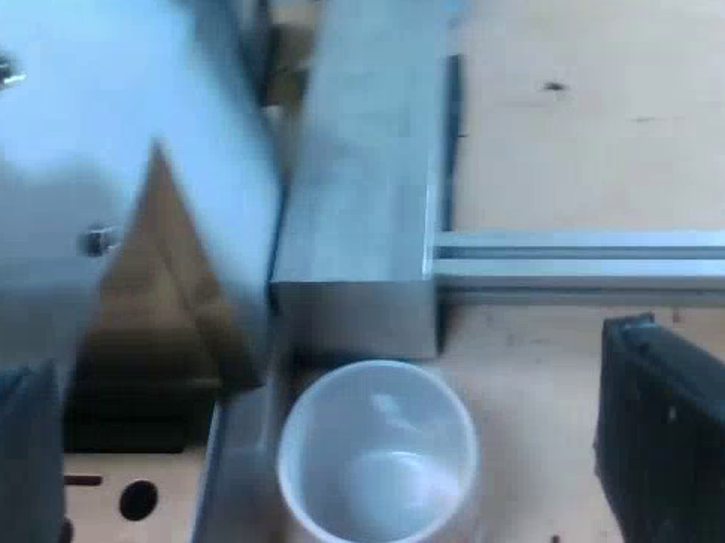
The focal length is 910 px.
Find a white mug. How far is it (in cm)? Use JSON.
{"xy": [379, 451], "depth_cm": 42.6}
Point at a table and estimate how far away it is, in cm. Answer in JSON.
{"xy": [604, 112], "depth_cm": 58.3}
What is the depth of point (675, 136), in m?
0.562
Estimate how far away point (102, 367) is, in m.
0.458
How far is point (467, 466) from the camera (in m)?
0.364
